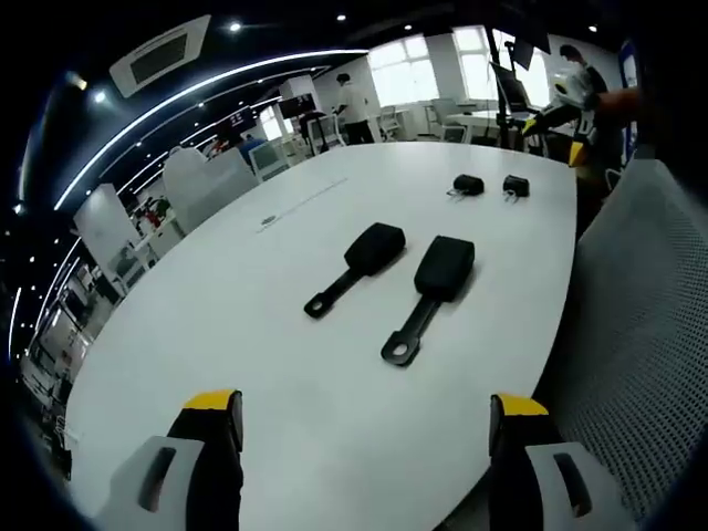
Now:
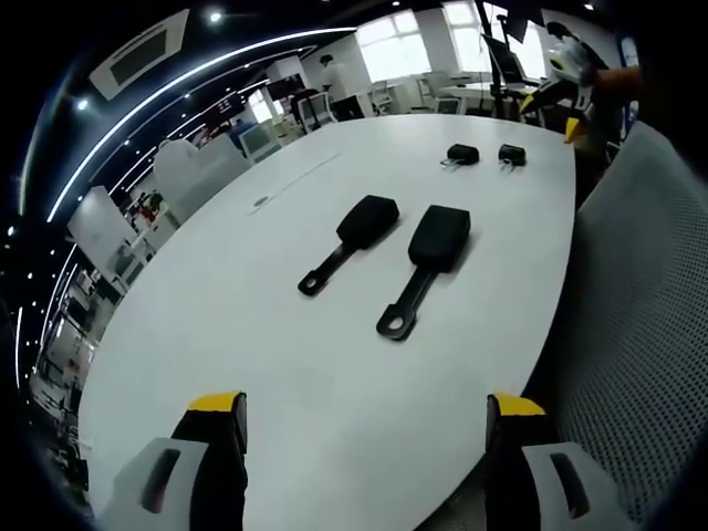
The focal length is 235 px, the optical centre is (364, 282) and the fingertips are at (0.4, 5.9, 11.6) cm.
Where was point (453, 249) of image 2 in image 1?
[457, 279]
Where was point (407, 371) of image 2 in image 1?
[409, 395]
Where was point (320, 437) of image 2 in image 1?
[319, 453]
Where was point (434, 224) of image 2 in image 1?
[439, 254]
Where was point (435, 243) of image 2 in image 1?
[440, 274]
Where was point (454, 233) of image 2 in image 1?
[458, 264]
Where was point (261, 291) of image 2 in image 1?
[266, 310]
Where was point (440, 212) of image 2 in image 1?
[446, 243]
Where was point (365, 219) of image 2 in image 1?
[373, 246]
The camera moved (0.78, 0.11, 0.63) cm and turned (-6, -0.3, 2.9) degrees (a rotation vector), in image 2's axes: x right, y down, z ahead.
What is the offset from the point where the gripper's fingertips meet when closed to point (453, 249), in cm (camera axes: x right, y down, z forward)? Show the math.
In image 1: (457, 279)
Lens distortion: small
Without the rotation = (457, 279) rotated by (6, 0.3, -2.9) degrees = (458, 249)
Shift in x = 458 − 453 = 5 px, too small to triangulate
Estimated depth ≈ 21.1 cm
Right of the camera ≈ 8.4 cm
Down from the camera ≈ -3.1 cm
From the fingertips = (right, down, depth) − fingertips = (8.4, -3.1, 21.1) − (0.4, 5.9, 11.6) = (8.0, -9.0, 9.5) cm
Would the fingertips close on that exact spot? no
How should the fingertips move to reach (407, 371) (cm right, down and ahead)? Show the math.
In image 1: (409, 395)
Lens distortion: small
Without the rotation = (409, 395) rotated by (6, 0.3, -2.9) degrees = (413, 364)
Shift in y = 364 − 371 = -7 px, too small to triangulate
Estimated depth ≈ 17.7 cm
Right of the camera ≈ 3.4 cm
Down from the camera ≈ 7.1 cm
From the fingertips = (right, down, depth) − fingertips = (3.4, 7.1, 17.7) − (0.4, 5.9, 11.6) = (3.0, 1.2, 6.1) cm
Would the fingertips close on that exact spot? no
